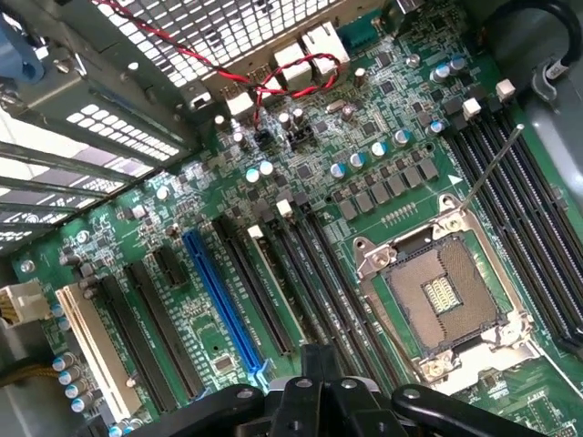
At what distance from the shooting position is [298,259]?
0.693ft

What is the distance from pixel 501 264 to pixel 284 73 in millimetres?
164

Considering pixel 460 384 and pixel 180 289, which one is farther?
pixel 180 289

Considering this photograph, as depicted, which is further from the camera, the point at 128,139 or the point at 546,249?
the point at 546,249

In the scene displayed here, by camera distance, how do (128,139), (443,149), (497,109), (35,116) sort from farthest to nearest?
(443,149) > (497,109) > (128,139) > (35,116)

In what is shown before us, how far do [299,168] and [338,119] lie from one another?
0.04 m

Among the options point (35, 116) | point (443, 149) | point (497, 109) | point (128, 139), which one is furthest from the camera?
point (443, 149)

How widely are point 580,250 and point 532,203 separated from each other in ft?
0.12

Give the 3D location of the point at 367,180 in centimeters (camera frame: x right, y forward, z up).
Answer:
(4.5, 21.2, 2.5)

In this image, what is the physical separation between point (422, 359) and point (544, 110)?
157mm

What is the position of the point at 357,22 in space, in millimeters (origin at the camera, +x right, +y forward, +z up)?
(38, 202, 114)

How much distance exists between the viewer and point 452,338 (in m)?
0.21

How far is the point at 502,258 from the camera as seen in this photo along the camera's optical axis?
0.21 m

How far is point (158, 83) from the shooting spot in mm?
170

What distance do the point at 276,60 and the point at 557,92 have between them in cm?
14.7

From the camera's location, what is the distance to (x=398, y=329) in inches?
8.27

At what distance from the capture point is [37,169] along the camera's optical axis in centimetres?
15.4

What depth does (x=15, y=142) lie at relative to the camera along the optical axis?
12.9 centimetres

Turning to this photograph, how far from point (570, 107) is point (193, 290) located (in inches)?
9.05

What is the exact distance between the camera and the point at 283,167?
8.54 inches

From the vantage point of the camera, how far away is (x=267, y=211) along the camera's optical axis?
0.20m

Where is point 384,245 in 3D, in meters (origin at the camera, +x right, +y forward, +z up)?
(0.054, 0.206, -0.013)

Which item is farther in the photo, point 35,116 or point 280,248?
point 280,248
